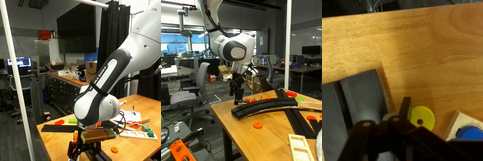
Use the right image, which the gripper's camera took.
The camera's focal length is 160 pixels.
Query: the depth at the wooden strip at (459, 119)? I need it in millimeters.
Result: Around 193 mm.
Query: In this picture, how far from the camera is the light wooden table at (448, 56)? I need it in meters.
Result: Around 0.19 m.
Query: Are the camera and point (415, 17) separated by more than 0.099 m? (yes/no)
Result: Yes.
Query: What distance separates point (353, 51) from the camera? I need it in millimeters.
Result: Around 186 mm.
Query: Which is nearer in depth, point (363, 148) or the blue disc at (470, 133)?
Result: Point (363, 148).
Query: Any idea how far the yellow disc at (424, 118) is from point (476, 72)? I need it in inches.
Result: Around 3 in.
